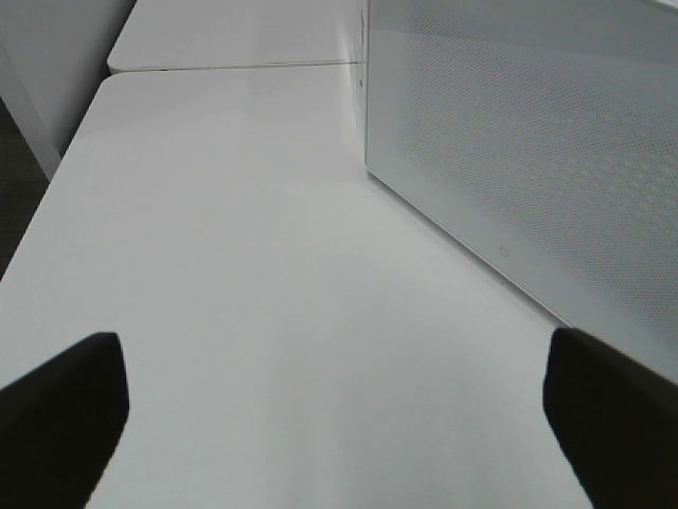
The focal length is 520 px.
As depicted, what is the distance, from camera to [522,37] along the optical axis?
1.073ft

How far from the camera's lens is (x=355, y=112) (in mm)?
631

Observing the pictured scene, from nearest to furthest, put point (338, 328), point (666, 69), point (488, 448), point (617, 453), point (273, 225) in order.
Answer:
point (617, 453) → point (666, 69) → point (488, 448) → point (338, 328) → point (273, 225)

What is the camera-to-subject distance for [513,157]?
37.8 cm

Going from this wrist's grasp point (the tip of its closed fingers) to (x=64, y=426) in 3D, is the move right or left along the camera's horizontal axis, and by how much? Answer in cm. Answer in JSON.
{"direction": "left", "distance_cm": 4.9}

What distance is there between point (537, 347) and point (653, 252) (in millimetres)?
119

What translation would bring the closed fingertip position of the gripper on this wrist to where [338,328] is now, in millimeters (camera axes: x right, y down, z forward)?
(1, 47, 306)

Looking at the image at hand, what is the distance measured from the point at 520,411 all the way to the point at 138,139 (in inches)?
19.71

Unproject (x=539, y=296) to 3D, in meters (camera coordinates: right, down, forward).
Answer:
(0.163, 0.052, 0.424)

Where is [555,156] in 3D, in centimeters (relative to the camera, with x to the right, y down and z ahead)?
(14.5, -5.0, 34.8)

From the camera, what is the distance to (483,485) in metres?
0.34

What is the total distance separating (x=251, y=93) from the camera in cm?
67.2

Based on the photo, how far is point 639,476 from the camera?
89mm

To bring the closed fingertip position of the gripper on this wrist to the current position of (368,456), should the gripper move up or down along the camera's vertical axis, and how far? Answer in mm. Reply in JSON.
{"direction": "down", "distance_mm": 121}

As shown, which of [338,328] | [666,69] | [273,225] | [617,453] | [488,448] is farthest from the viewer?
[273,225]

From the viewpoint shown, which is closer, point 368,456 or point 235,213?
point 368,456

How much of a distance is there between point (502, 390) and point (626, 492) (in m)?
0.31

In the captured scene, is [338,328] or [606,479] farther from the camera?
[338,328]

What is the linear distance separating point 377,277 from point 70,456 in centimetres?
37.3

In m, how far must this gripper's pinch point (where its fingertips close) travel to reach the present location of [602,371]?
0.06

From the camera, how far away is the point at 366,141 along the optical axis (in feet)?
1.72

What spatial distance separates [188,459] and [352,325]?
15.5 centimetres

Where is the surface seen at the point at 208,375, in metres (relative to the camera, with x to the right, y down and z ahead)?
(-0.099, 0.111, 0.405)

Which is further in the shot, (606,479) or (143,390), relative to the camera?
(143,390)

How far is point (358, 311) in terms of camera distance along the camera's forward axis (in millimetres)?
437

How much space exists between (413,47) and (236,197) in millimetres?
237

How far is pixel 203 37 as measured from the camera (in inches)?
30.94
